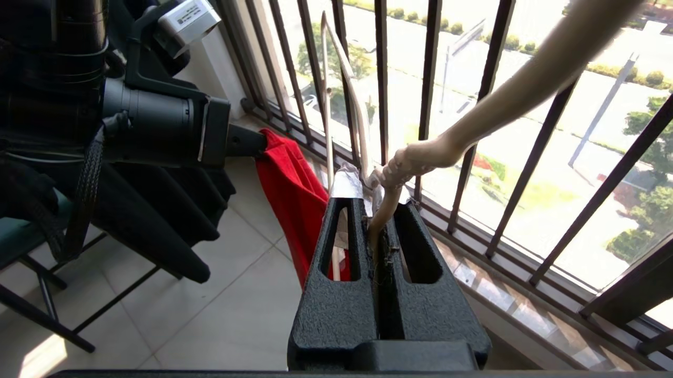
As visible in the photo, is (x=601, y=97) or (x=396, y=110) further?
(x=396, y=110)

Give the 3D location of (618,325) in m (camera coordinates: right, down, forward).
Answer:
(0.688, 0.333, 0.820)

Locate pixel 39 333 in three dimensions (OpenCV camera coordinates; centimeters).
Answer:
(-137.2, 65.8, 153.9)

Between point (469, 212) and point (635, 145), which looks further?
point (469, 212)

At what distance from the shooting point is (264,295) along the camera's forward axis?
1410 mm

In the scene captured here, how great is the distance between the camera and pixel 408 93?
850 mm

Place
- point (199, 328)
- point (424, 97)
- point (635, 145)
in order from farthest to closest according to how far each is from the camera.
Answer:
point (199, 328)
point (424, 97)
point (635, 145)

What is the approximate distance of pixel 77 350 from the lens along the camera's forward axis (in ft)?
4.729

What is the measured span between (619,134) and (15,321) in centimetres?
238.3

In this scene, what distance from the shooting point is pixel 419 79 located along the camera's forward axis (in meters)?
0.797

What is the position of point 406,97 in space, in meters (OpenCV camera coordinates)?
(0.174, -0.237, 0.868)

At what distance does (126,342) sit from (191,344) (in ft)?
1.028

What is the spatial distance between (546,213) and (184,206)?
833 mm

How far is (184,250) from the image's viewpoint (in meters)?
0.768

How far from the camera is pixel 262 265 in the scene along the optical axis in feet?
4.904

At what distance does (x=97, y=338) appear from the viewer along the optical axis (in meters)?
1.455

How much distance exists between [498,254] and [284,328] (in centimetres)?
82.5

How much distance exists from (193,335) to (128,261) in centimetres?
59.7

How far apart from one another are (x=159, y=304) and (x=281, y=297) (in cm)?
57.1

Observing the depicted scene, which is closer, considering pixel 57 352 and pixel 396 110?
pixel 396 110

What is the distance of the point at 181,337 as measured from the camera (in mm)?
1377

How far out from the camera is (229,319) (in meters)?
1.380

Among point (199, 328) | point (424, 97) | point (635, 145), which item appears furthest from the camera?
point (199, 328)
